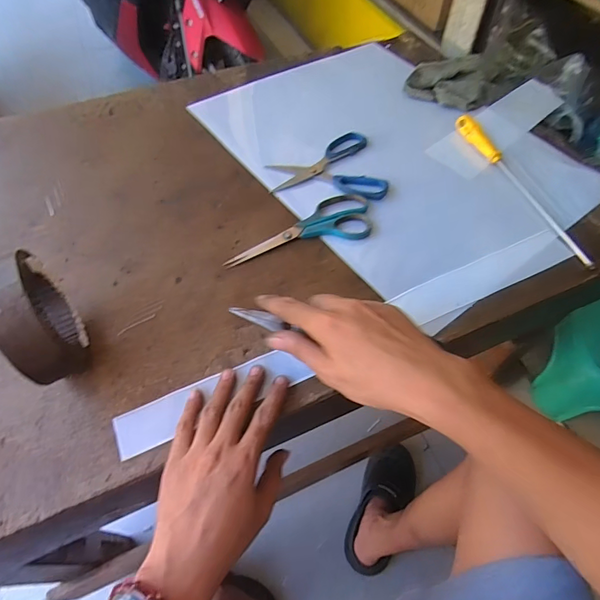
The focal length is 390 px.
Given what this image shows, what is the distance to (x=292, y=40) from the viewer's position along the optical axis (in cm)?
155.9

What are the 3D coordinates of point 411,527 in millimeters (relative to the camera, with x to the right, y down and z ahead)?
(187, 383, 665)

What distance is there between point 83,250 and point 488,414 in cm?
48.6

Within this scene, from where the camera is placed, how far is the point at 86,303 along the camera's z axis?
17.74 inches

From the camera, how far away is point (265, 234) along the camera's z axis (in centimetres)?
51.7

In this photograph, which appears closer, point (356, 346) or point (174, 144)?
point (356, 346)

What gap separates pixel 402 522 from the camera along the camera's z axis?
0.693m

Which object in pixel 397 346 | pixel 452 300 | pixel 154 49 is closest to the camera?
pixel 397 346

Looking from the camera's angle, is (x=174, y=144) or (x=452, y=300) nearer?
(x=452, y=300)

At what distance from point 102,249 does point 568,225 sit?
0.602 m

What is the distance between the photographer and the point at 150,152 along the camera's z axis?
605 millimetres

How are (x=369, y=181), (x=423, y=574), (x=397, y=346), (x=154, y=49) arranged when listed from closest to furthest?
1. (x=397, y=346)
2. (x=369, y=181)
3. (x=423, y=574)
4. (x=154, y=49)

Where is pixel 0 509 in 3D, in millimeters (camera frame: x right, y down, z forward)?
(-259, 181, 341)

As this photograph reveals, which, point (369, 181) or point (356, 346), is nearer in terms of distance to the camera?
point (356, 346)

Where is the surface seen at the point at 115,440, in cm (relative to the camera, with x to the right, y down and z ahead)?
(-17.3, 13.2, 37.1)

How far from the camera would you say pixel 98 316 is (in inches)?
17.36

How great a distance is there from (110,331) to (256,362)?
0.548ft

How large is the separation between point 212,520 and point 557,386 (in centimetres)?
81.0

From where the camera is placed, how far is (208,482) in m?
0.316

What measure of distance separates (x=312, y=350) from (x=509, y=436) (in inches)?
5.93

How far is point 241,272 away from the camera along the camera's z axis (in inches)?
18.85

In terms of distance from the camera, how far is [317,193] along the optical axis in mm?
554

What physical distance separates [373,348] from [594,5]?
0.839 m
